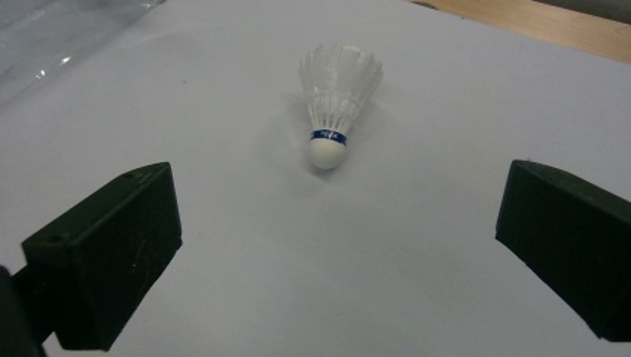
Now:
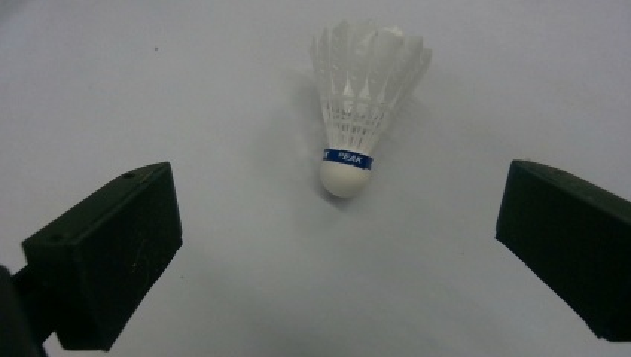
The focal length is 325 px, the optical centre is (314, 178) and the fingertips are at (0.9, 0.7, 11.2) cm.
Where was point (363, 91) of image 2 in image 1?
[335, 88]
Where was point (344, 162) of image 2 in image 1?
[325, 138]
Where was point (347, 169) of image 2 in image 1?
[328, 143]
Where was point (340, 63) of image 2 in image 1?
[318, 71]
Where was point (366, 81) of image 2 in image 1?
[337, 81]
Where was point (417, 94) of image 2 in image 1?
[378, 103]
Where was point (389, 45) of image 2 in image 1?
[350, 56]
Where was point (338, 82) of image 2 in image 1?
[318, 84]
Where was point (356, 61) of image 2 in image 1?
[329, 69]
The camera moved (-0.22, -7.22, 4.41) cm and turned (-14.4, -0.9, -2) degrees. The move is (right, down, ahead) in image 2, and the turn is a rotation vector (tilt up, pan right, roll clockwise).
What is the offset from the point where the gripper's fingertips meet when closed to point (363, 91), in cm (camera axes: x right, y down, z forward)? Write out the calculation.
Match in image 1: (335, 88)
Lens distortion: small
Without the rotation = (335, 88) rotated by (14.4, 0.9, 2) degrees = (348, -8)
Parallax in y = -8 - 91 = -99 px
Pixels from centre = -8 - 178 = -186 px
Depth = (focal length * move down - pixels from centre * move ahead) / parallax = (325 * (-7.22) - (-186) * 4.41) / (-99) = (-2346.5 - (-820.26)) / (-99) = -1526.24 / (-99) = 15.4 cm
Right of the camera = (x - centre x) * depth / focal length = (363 - 314) * 15.4 / 325 = 2.3 cm
Down from the camera = (y - centre y) * depth / focal length = (91 - 178) * 15.4 / 325 = -4.1 cm
Offset = (right, down, depth) - fingertips = (2.3, -4.1, 15.4) - (0.9, 0.7, 11.2) = (1.4, -4.8, 4.2) cm
If I closed now, would that point be between the fingertips? no
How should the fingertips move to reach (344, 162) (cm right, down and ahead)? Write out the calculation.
Match in image 1: (325, 138)
Lens distortion: small
Without the rotation = (325, 138) rotated by (14.4, 0.9, 2) degrees = (334, 51)
Parallax in y = 51 - 162 = -111 px
Pixels from centre = 51 - 178 = -127 px
Depth = (focal length * move down - pixels from centre * move ahead) / parallax = (325 * (-7.22) - (-127) * 4.41) / (-111) = (-2346.5 - (-560.07)) / (-111) = -1786.43 / (-111) = 16.1 cm
Right of the camera = (x - centre x) * depth / focal length = (344 - 314) * 16.1 / 325 = 1.5 cm
Down from the camera = (y - centre y) * depth / focal length = (162 - 178) * 16.1 / 325 = -0.8 cm
Offset = (right, down, depth) - fingertips = (1.5, -0.8, 16.1) - (0.9, 0.7, 11.2) = (0.6, -1.5, 4.9) cm
If I closed now, would that point be between the fingertips? no
